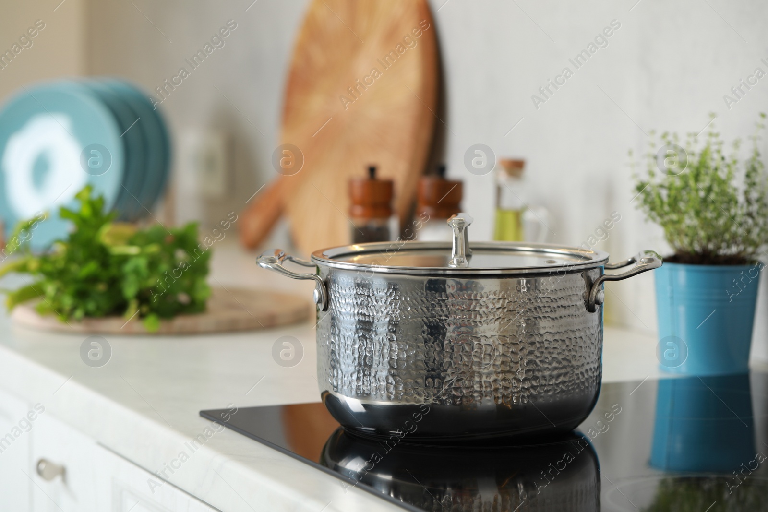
gripper opening for the blue metal planter: 10.4 centimetres.
the wooden serving board at pixel (207, 322) tip-to-tip length: 32.9 centimetres.
the pot handle at pixel (638, 268) or the wooden serving board at pixel (207, 322) farther away: The wooden serving board.
the glass lid maximum length: 22.9 centimetres.
the blue metal planter depth: 119.9 centimetres.
